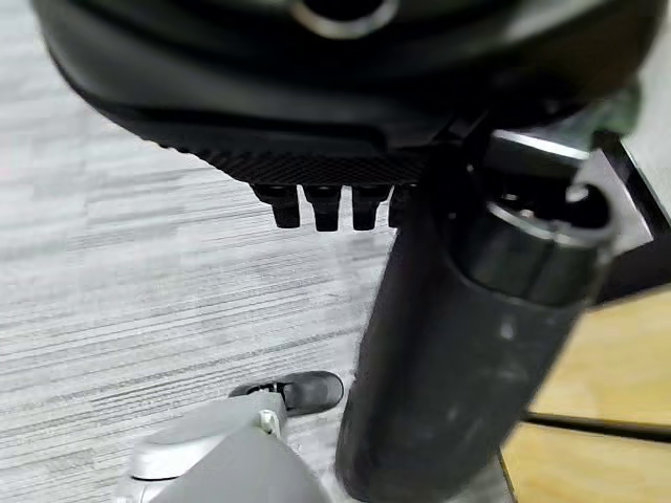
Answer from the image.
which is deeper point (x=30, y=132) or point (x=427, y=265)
point (x=30, y=132)
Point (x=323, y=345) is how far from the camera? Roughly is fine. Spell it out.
six hundred five millimetres
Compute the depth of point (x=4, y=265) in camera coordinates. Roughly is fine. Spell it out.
five hundred eighty-eight millimetres
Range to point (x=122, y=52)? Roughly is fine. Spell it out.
forty-two millimetres
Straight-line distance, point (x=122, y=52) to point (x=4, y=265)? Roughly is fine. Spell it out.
eight hundred twenty-nine millimetres
